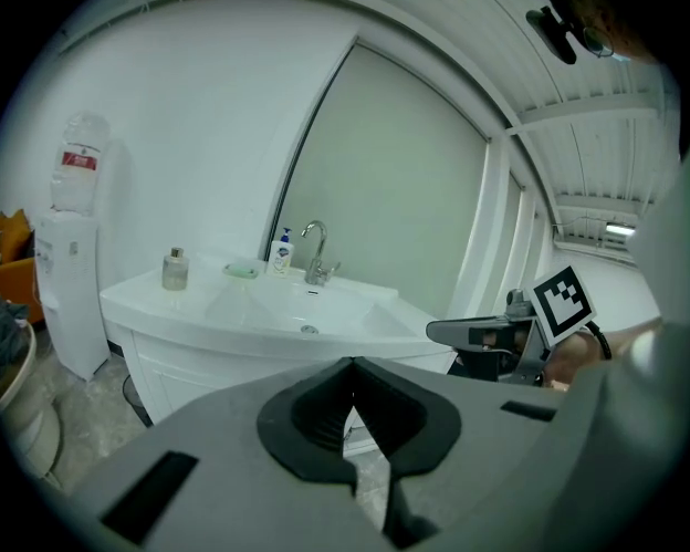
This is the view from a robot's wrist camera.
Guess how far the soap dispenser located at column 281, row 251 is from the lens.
637 millimeters.
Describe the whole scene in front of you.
I'm facing a white washbasin with a chrome faucet, with a few toiletry items along its left side and a large mirror-like panel behind it. A water dispenser with a big bottle on top stands to the left, near something orange. On the right, a hand-held gripper with a square black-and-white marker is in view, under a white beamed ceiling.
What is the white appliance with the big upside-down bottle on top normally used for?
Dispensing drinking water.
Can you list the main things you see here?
I can see a sink with a faucet, a pump bottle, a small glass bottle, a green soap dish, a water dispenser, a mirror and another gripper with a black-and-white marker.
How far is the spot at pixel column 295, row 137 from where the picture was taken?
626 millimeters.
